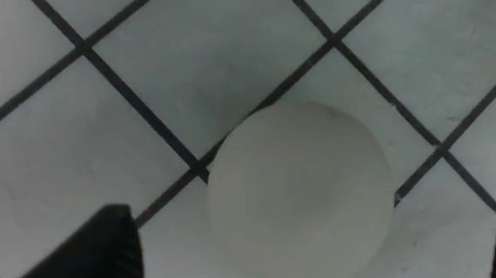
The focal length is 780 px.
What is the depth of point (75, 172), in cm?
17.9
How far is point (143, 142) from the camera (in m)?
0.18
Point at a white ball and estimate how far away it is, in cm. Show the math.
Position in the image: (301, 189)
Endpoints: (238, 126), (365, 263)
Apparent size = sqrt((365 - 238)**2 + (263 - 126)**2) = 187 px
Actual size ~ 3.9 cm
Distance = focal length * actual size / apparent size = 780 * 3.9 / 187 = 16.3 cm
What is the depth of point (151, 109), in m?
0.19
